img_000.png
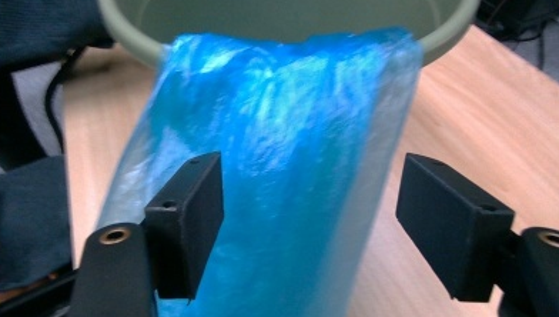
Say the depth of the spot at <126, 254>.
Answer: around 60 mm
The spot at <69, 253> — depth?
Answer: around 294 mm
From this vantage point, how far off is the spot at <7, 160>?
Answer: around 456 mm
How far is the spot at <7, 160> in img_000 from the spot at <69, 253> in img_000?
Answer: around 272 mm
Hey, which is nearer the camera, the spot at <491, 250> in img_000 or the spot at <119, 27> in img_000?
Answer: the spot at <491, 250> in img_000
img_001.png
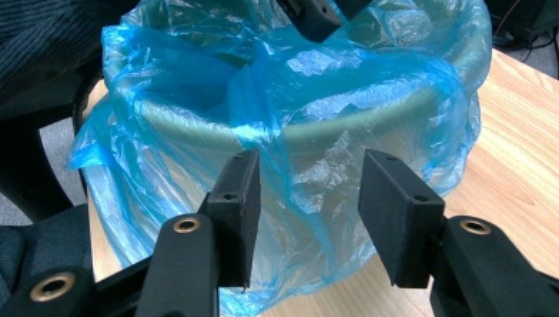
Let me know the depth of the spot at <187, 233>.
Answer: around 66 mm
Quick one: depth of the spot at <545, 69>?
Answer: around 1309 mm
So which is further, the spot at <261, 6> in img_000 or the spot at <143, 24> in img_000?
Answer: the spot at <261, 6> in img_000
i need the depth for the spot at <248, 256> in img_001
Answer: around 81 mm
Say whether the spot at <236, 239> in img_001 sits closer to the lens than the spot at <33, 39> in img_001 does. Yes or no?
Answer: yes
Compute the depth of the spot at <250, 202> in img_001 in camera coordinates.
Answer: around 82 mm
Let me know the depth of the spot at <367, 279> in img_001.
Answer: around 270 mm
